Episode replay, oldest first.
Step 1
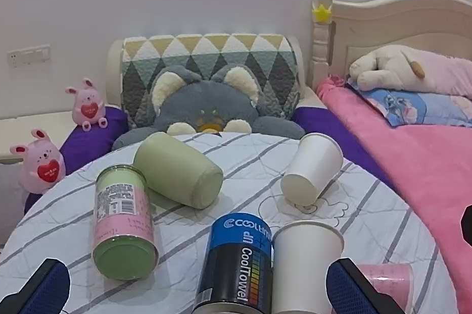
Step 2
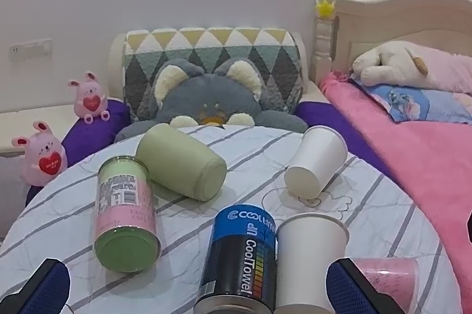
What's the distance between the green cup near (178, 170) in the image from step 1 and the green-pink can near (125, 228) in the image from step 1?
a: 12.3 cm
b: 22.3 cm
a

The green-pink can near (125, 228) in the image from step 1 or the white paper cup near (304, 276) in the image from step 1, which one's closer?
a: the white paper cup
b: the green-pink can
a

